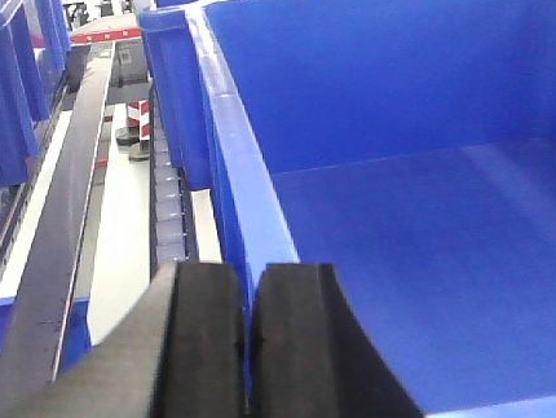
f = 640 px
The distance from the camera to the large blue crate at (449, 193) is 53.6 centimeters.
In camera coordinates, the dark rail at (67, 232) has a depth of 50.3 centimeters.
Looking at the point at (242, 227) and the point at (65, 277), the one further back is the point at (65, 277).
